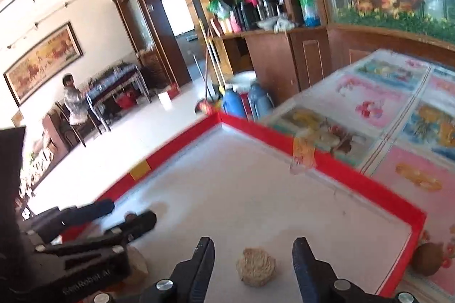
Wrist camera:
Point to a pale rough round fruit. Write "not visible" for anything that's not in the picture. (255, 267)
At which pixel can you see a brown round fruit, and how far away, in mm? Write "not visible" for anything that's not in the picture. (427, 258), 104 mm
